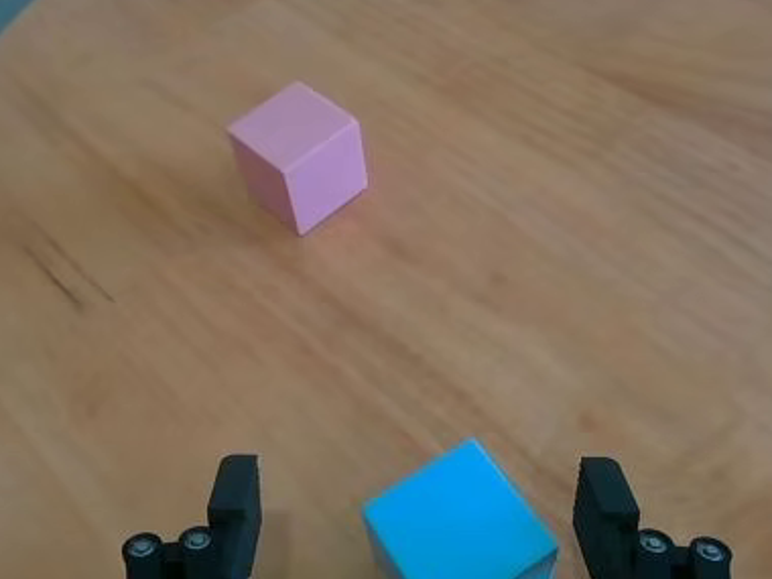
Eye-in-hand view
How far back from the lens is the pink cube located at [299, 157]? Measure in centimeters. Answer in JSON.
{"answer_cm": 23.9}
Ignore everything else; how wide is the pink cube located at [299, 157]? Measure in centimeters. Answer in JSON.
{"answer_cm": 4.3}
